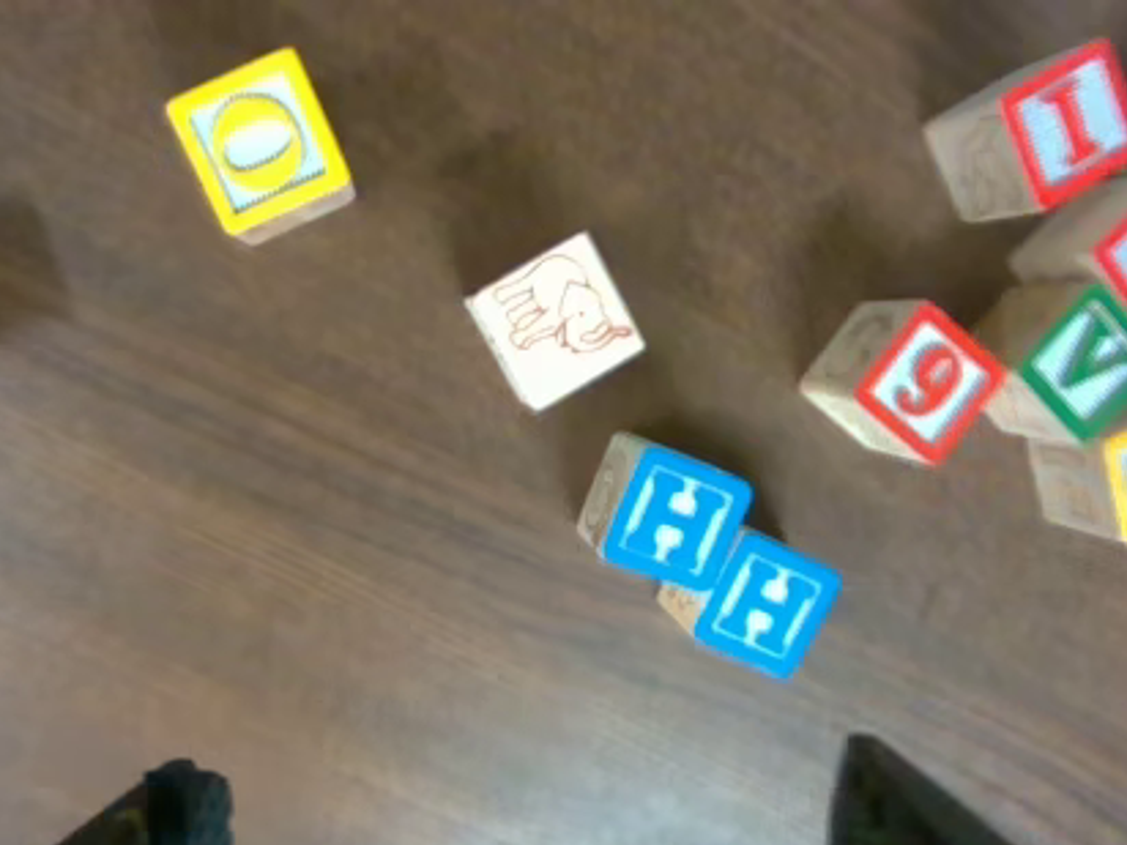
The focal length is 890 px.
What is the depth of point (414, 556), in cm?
24.3
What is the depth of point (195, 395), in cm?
22.9
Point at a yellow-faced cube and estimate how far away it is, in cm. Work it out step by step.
Location: (253, 121)
Edge pixels: (199, 178), (326, 120)
Apparent size = sqrt((326 - 199)^2 + (178 - 120)^2) = 140 px
Real size ≈ 3.0 cm
Depth = focal length * real size / apparent size = 890 * 3.0 / 140 = 19.1 cm
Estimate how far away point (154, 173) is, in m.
0.22
